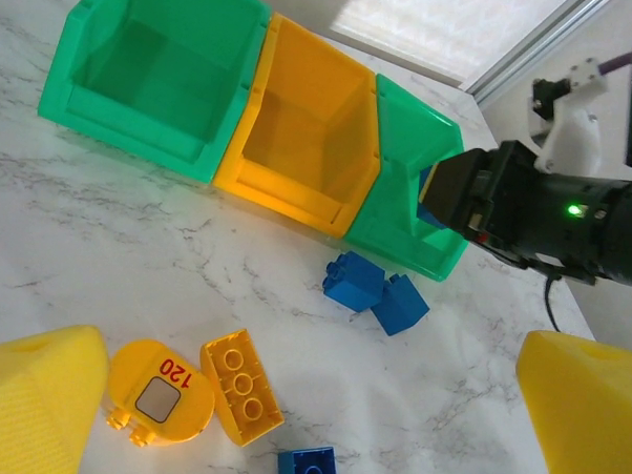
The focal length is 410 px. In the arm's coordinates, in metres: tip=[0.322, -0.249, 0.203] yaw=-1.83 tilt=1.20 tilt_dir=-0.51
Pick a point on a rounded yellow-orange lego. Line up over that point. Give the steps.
Rounded yellow-orange lego: pixel (163, 392)
Going straight down, the gripper lands at: (140, 435)
Gap right in the picture ≈ 0.006 m
Gap up in the picture ≈ 0.021 m
Picture right, in the arm's axes = (cos(yaw), sin(yaw)) = (cos(-1.83), sin(-1.83)) = (-0.256, -0.967)
Picture up, in the arm's axes = (-sin(yaw), cos(yaw)) = (0.967, -0.256)
Move = gap right × picture right + gap up × picture up = 0.006 × (-0.256, -0.967) + 0.021 × (0.967, -0.256) = (0.019, -0.011) m
Target = tip + move = (0.322, -0.249) + (0.019, -0.011) = (0.341, -0.260) m
Length of the move = √(0.019² + (-0.011)²) = 0.022 m
Lined up before moving (within 0.02 m)? 0.022 ≥ 0.02, so no
